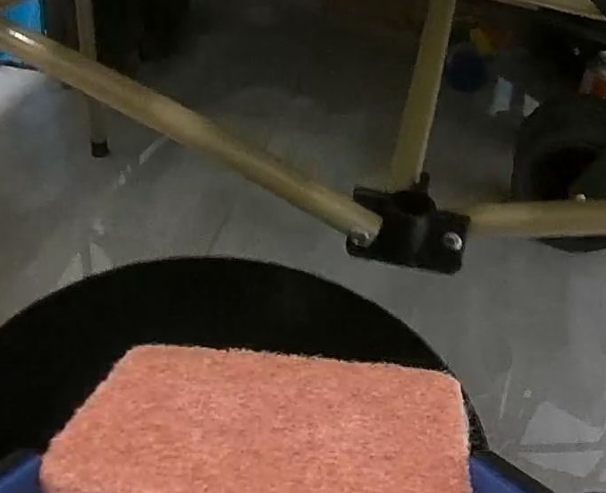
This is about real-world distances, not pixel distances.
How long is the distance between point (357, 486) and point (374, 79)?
0.988 meters

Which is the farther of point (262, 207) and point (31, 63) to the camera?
point (262, 207)

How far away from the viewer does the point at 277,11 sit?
1.236 metres

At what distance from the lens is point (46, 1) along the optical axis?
0.929m

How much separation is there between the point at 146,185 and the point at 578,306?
529mm

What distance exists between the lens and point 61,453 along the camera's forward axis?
0.398 ft

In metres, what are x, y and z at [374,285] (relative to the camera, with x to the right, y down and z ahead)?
(0.075, 0.041, 0.693)

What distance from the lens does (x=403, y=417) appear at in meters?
0.143

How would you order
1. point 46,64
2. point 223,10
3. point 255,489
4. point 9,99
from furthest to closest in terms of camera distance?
point 223,10 → point 9,99 → point 46,64 → point 255,489

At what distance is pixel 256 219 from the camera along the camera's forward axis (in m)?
0.765

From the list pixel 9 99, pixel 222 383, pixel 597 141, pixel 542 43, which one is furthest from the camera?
pixel 542 43

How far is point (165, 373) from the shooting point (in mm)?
156

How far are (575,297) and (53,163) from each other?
667 millimetres

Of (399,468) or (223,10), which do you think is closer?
(399,468)

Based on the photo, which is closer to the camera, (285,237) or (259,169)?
(259,169)

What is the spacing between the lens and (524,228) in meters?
0.260

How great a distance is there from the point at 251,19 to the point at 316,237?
63.0 cm

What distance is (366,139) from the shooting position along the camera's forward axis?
2.994ft

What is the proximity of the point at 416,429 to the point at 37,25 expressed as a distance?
1.025m

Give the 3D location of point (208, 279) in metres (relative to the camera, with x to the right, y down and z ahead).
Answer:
(-0.044, 0.015, 0.306)

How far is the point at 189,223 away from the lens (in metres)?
0.749

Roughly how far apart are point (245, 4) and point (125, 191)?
632 millimetres

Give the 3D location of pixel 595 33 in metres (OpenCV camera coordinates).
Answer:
(0.332, -0.244, 0.674)
